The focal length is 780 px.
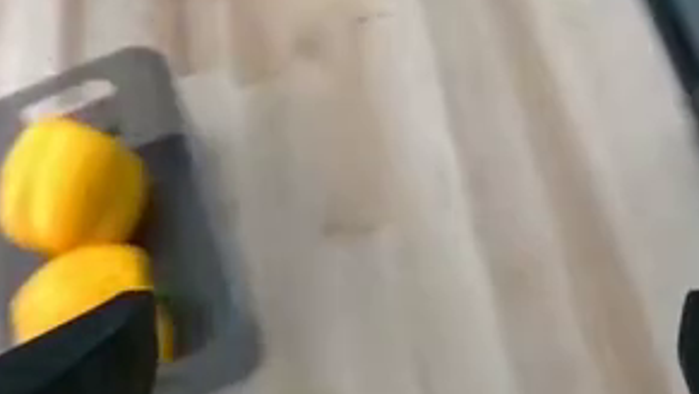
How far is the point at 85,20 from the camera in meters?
0.588

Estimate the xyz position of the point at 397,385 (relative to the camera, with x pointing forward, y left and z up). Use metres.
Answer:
(0.425, -0.026, -0.102)

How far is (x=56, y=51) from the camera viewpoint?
22.83 inches

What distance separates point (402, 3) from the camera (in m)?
0.542

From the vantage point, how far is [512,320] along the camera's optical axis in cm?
42.9

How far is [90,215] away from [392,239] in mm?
174

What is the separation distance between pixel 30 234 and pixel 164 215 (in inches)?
3.44

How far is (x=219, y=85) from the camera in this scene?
1.761 ft

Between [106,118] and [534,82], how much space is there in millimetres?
270

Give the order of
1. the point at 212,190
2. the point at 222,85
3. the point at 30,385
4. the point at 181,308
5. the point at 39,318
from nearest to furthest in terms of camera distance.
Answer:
1. the point at 30,385
2. the point at 39,318
3. the point at 181,308
4. the point at 212,190
5. the point at 222,85

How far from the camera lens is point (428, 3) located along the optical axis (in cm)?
53.8

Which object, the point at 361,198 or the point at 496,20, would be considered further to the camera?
the point at 496,20

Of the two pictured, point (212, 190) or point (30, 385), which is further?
point (212, 190)

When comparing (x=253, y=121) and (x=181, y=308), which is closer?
(x=181, y=308)

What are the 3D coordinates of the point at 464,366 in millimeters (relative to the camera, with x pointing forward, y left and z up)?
(423, -63, -92)

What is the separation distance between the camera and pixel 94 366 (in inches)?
3.36

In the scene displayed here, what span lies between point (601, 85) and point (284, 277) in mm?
230

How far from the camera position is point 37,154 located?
44.3 centimetres

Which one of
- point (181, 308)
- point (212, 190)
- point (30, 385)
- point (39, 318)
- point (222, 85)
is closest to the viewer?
point (30, 385)

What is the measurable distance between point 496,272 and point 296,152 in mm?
149

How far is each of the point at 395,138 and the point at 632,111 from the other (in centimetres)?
14.6

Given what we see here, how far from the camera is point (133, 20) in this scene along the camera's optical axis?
579 millimetres

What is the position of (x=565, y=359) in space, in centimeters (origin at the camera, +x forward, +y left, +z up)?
(41.5, -11.5, -8.6)
